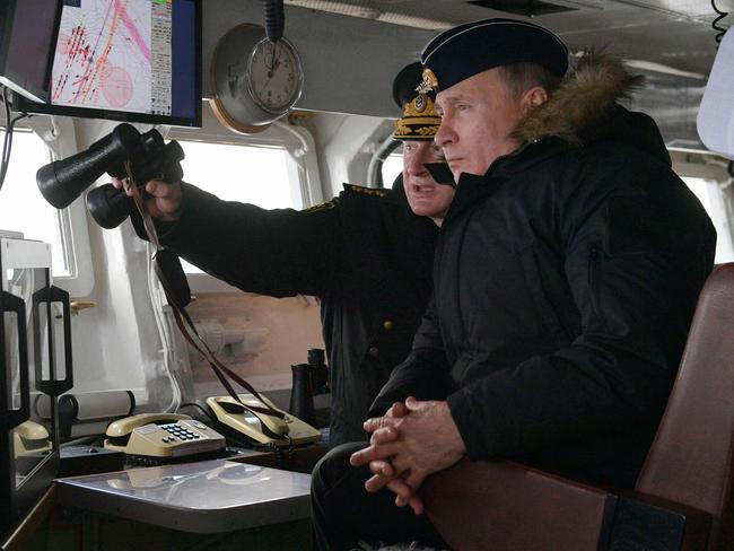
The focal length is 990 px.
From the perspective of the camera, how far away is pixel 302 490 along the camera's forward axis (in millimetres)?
2033

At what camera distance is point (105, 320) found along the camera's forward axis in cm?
317

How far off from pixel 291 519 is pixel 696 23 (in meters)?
2.32

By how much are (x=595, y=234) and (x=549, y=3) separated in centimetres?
179

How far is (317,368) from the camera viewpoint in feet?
10.7

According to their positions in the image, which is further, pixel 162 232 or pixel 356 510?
pixel 162 232

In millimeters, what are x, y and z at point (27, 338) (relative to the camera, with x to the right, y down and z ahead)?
(-656, 121, 1906)

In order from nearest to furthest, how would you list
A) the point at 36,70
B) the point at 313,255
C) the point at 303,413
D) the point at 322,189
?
the point at 36,70 < the point at 313,255 < the point at 303,413 < the point at 322,189

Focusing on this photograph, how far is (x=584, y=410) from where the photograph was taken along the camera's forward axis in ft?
4.52

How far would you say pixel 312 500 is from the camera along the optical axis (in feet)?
5.83

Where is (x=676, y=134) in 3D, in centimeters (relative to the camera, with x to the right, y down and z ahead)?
(117, -53, 373)

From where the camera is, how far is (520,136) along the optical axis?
1.67 meters

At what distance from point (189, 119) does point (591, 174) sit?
1328 mm

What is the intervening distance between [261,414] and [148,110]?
879mm

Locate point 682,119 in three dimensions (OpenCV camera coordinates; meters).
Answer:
(1.19, -0.59, 3.72)

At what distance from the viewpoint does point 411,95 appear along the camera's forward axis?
2.58 metres

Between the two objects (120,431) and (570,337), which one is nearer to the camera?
(570,337)

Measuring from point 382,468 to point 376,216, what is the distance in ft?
3.62

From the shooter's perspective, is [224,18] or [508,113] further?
[224,18]

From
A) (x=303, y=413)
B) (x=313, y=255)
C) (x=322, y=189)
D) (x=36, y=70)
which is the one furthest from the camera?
(x=322, y=189)

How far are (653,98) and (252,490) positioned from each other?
238cm

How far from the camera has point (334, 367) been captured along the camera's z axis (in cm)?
247

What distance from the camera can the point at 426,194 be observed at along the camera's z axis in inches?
92.5
